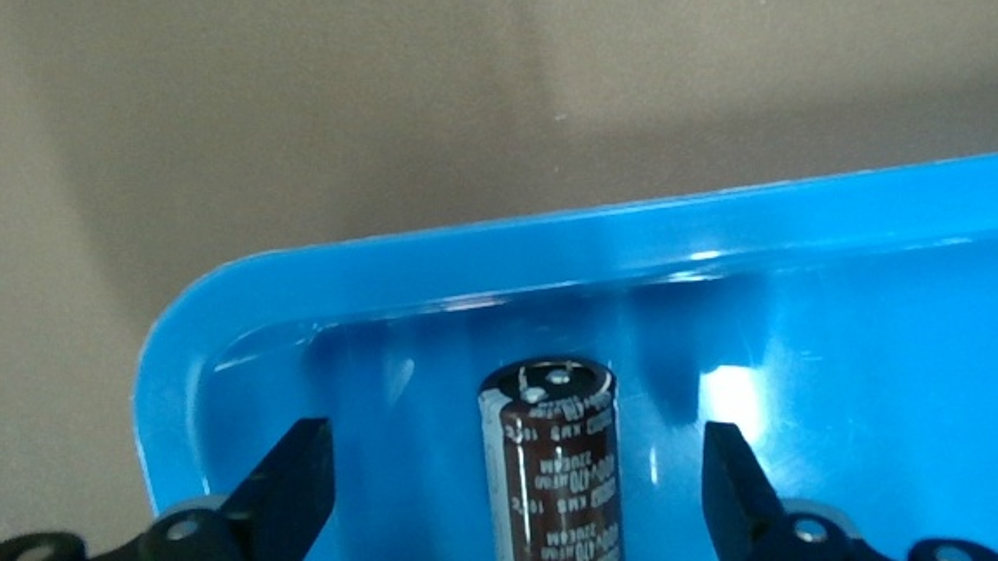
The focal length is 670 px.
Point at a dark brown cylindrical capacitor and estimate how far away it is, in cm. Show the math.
Location: (548, 409)
Opposite edges: (489, 488), (617, 480)
Apparent size = √((617 - 489)² + (488 - 480)²) = 128 px
Actual size ≈ 2.7 cm
Depth = focal length · actual size / apparent size = 670 · 2.7 / 128 = 14.1 cm
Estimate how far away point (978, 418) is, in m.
0.163
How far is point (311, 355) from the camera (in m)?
0.160
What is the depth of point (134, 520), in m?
0.173
